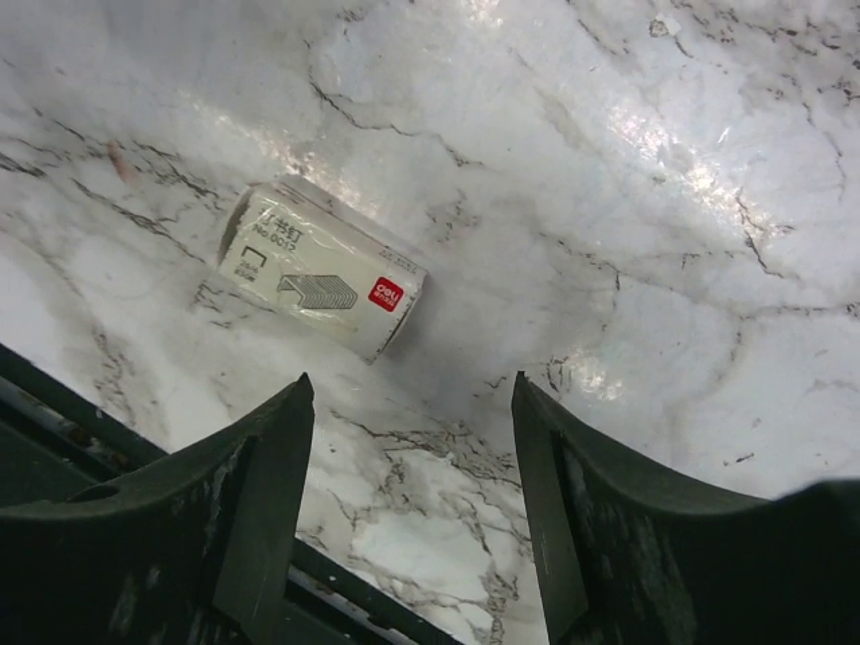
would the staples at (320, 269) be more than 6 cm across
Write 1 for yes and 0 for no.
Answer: 0
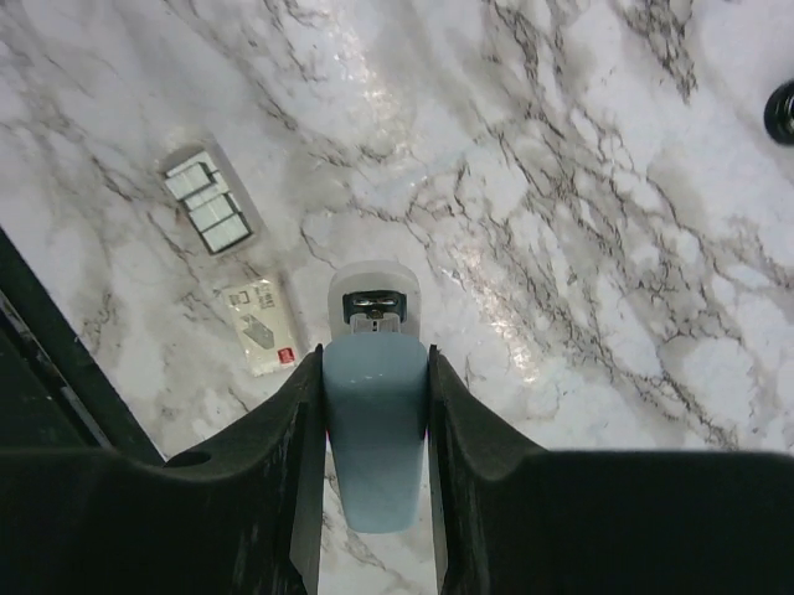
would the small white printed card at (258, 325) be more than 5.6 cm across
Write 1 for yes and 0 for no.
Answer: 0
